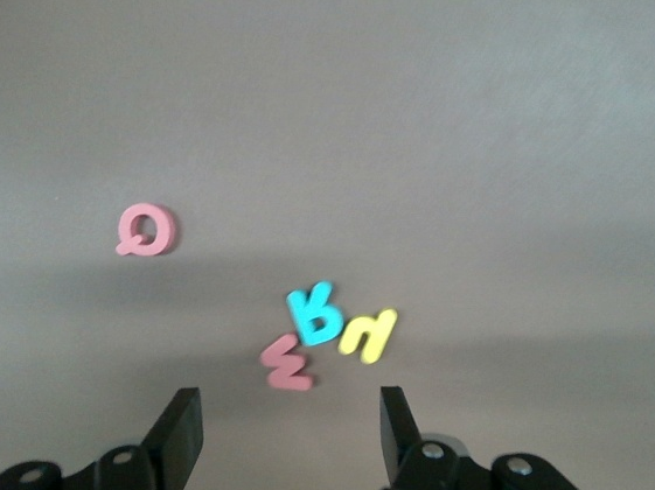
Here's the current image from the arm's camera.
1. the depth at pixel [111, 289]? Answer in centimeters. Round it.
28 cm
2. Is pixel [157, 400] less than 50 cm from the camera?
Yep
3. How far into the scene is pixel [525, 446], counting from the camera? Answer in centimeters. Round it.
27 cm
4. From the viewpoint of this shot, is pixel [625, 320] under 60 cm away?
Yep
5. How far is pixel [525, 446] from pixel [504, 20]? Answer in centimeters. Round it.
24 cm
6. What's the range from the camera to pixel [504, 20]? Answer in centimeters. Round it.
24 cm
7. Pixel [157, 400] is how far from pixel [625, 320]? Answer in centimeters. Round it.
29 cm
